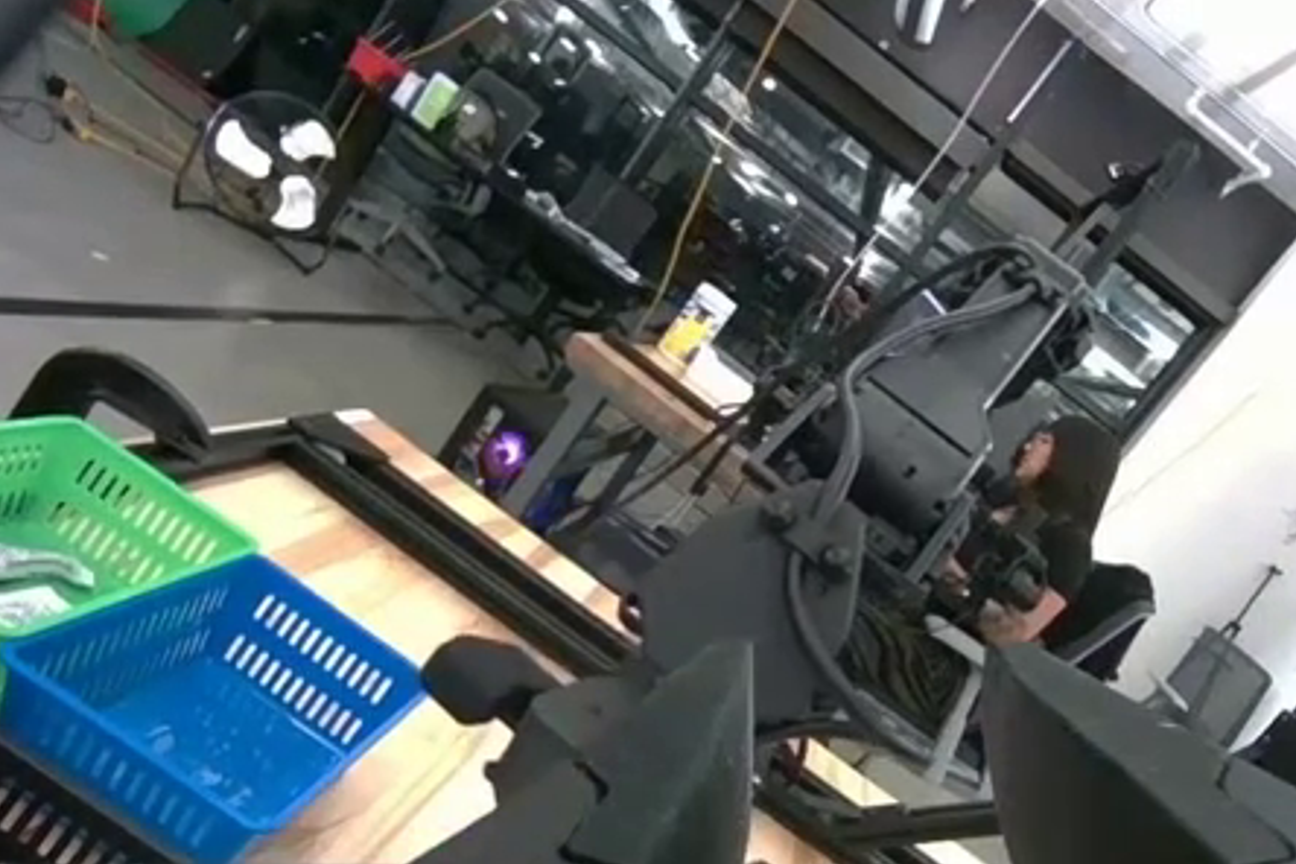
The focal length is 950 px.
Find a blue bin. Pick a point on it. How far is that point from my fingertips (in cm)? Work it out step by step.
Where the fingertips would meet: at (876, 688), depth ≈ 11.0 cm
Blue bin: at (202, 699), depth ≈ 44.1 cm
Ahead = object depth − fingertip depth = 44.1 − 11.0 = 33.1 cm
Right of the fingertips ≈ -28.5 cm
Down from the fingertips ≈ 6.3 cm
Straight-line distance = √(ahead² + right² + down²) = √(33.1² + (-28.5)² + 6.3²) = 44.1 cm
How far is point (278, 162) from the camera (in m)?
3.612
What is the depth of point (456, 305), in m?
4.556
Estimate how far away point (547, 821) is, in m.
0.064
